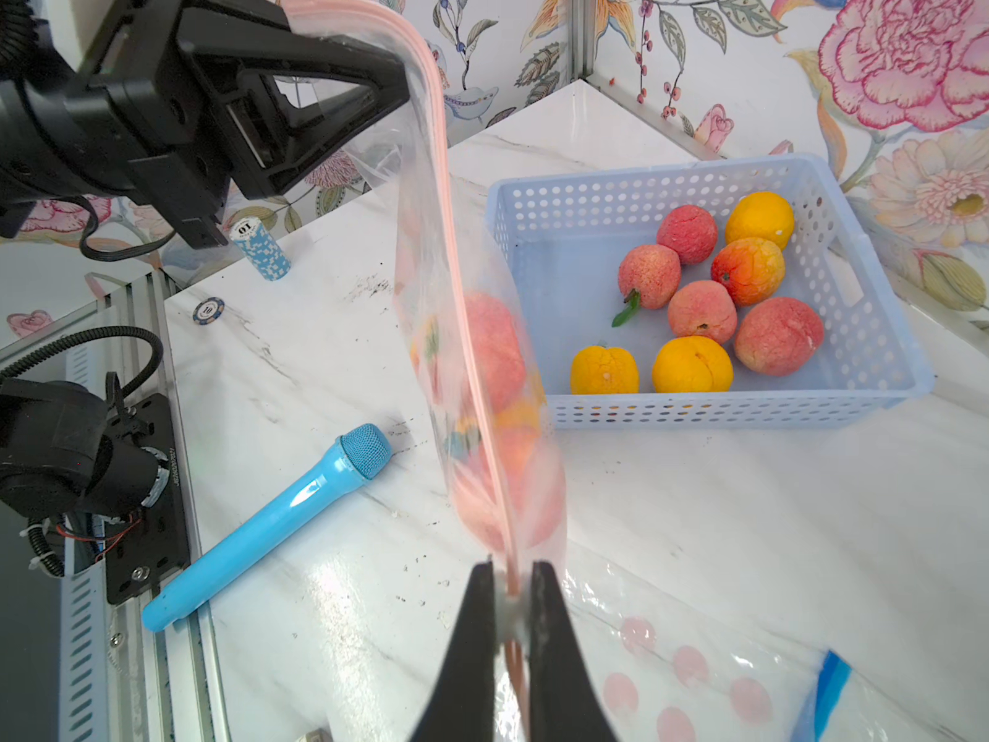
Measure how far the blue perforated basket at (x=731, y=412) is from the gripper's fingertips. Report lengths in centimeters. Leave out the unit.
29.9

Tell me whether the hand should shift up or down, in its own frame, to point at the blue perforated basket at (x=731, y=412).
down

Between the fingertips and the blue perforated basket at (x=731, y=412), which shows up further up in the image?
the blue perforated basket at (x=731, y=412)

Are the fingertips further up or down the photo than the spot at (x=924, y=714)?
up

